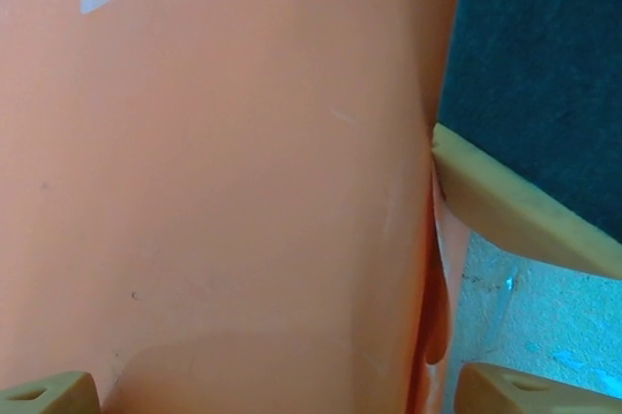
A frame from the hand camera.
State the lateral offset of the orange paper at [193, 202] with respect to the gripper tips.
1.7 cm left
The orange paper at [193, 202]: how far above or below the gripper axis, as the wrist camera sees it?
3.4 cm up
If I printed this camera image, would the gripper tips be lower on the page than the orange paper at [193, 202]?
yes
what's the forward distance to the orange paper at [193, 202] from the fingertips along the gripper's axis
1.8 cm
